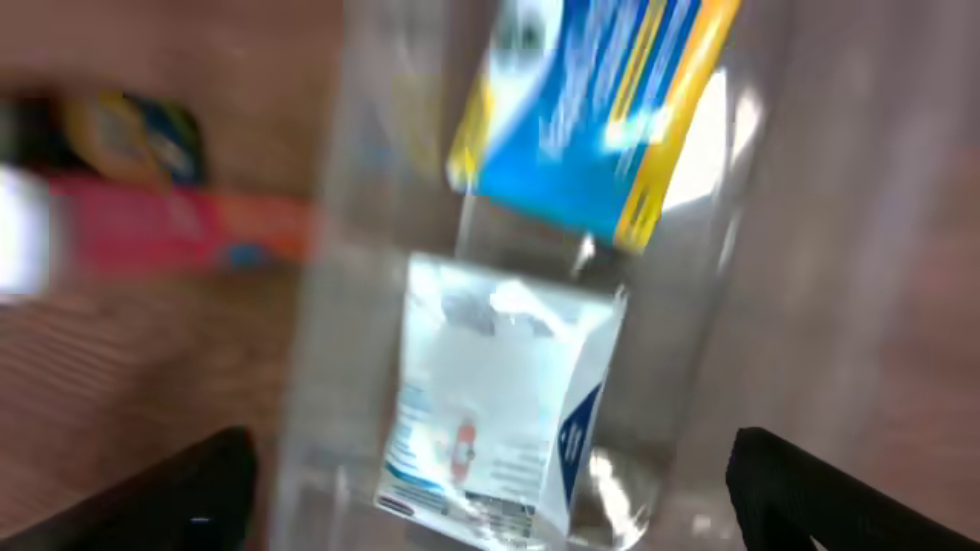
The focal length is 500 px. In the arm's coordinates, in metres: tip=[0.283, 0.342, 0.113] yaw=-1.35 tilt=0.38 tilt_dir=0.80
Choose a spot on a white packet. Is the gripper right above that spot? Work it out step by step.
White packet: pixel (509, 337)
Going straight down, the gripper lands at: (535, 349)
Error right in the picture ~ -0.010 m
Error up in the picture ~ 0.003 m
Picture right, in the arm's axes = (cos(yaw), sin(yaw)) = (cos(-1.35), sin(-1.35)) = (0.219, -0.976)
Picture up, in the arm's axes = (-sin(yaw), cos(yaw)) = (0.976, 0.219)
Move = error right * picture right + error up * picture up = -0.010 * (0.219, -0.976) + 0.003 * (0.976, 0.219) = (0.001, 0.010) m
Target = tip + move = (0.283, 0.342) + (0.001, 0.010) = (0.284, 0.352) m
Distance to move = sqrt(0.001**2 + 0.010**2) = 0.010 m
Lined up (within 0.02 m)? 0.010 < 0.02, so yes
